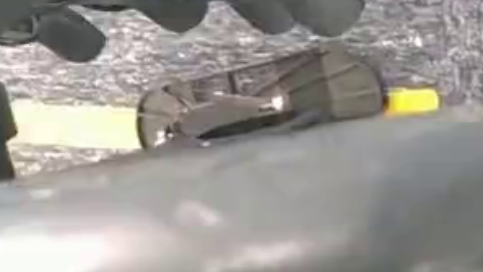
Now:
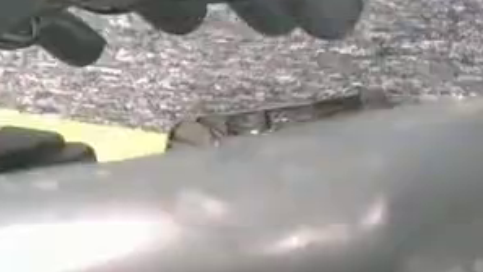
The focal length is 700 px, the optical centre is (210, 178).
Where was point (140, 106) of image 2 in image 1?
[108, 83]
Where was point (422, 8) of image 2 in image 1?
out of view
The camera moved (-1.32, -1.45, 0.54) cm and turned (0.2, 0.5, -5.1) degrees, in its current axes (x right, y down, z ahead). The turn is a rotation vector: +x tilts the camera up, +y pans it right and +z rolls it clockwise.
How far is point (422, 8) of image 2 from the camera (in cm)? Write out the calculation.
Same point in image 1: out of view, so can't triangulate
Depth by eye ≈ 26.1 cm
